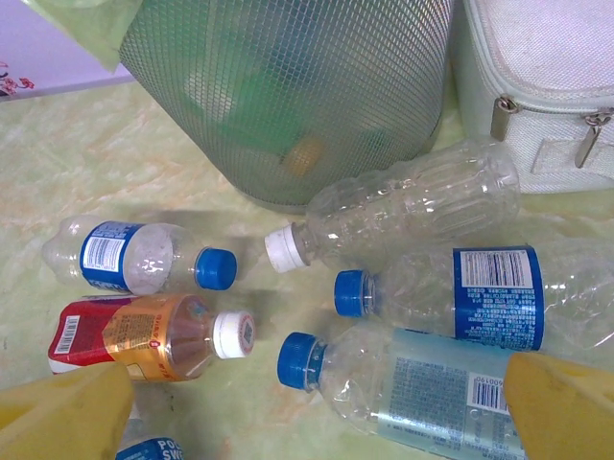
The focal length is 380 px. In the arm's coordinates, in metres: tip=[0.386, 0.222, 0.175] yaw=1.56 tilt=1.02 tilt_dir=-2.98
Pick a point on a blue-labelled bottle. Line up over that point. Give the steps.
Blue-labelled bottle: at (425, 392)
Spot straight below the gripper: (377, 418)
Error right in the picture: about 0.024 m
Error up in the picture: about 0.010 m
Picture right, in the arm's axes = (cos(yaw), sin(yaw)) = (cos(1.56), sin(1.56)) = (0.011, 1.000)
Picture up, in the arm's axes = (-sin(yaw), cos(yaw)) = (-1.000, 0.011)
Move = error right * picture right + error up * picture up = 0.024 * (0.011, 1.000) + 0.010 * (-1.000, 0.011) = (-0.010, 0.024) m
Target = tip + move = (0.386, 0.222) + (-0.010, 0.024) = (0.376, 0.246) m
Length of the move = sqrt((-0.010)^2 + 0.024^2) = 0.026 m
Lined up to begin with (within 0.02 m)? 0.026 >= 0.02, so no
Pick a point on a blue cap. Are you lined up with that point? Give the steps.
Blue cap: at (216, 264)
Spot straight below the gripper: (377, 418)
Error right in the picture: about -0.103 m
Error up in the picture: about 0.105 m
Picture right, in the arm's axes = (cos(yaw), sin(yaw)) = (cos(1.56), sin(1.56)) = (0.011, 1.000)
Picture up, in the arm's axes = (-sin(yaw), cos(yaw)) = (-1.000, 0.011)
Move = error right * picture right + error up * picture up = -0.103 * (0.011, 1.000) + 0.105 * (-1.000, 0.011) = (-0.106, -0.102) m
Target = tip + move = (0.386, 0.222) + (-0.106, -0.102) = (0.280, 0.120) m
Length of the move = sqrt((-0.106)^2 + (-0.102)^2) = 0.147 m
Lined up (within 0.02 m)? 0.147 >= 0.02, so no
